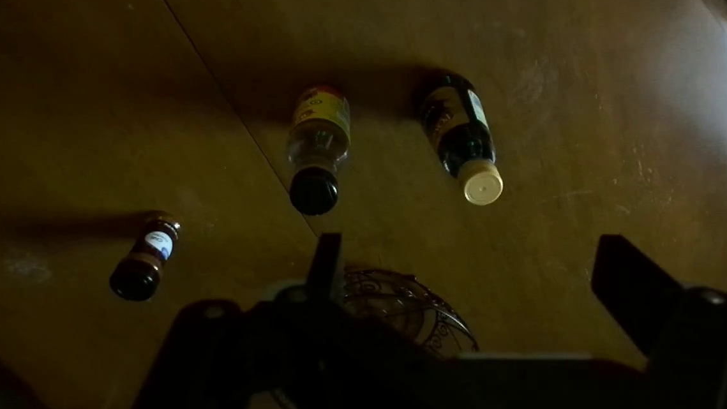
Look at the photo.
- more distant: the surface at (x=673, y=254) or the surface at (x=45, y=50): the surface at (x=673, y=254)
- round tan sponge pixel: no round tan sponge in view
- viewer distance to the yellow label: 49.4 cm
